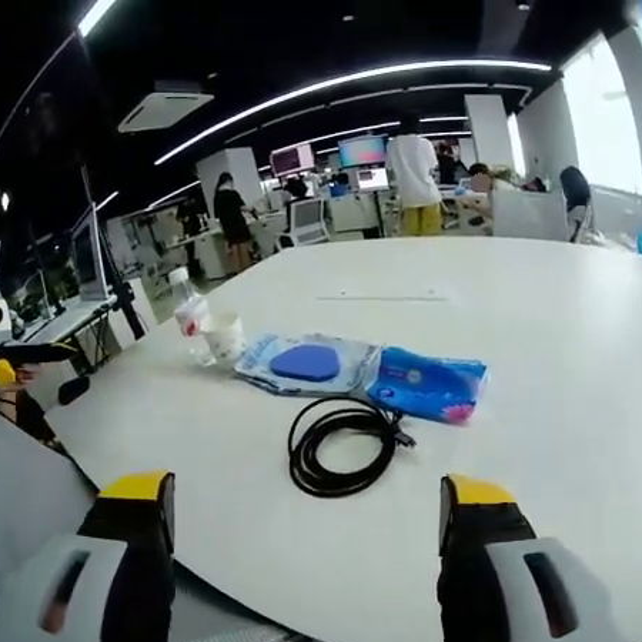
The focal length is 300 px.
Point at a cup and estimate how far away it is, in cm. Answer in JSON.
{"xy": [224, 335], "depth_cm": 45.3}
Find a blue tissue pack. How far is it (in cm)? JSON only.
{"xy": [411, 384], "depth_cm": 34.5}
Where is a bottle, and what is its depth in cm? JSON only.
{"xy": [193, 310], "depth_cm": 47.7}
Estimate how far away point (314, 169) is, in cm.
329.0
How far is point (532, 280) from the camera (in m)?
0.538
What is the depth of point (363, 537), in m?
0.210
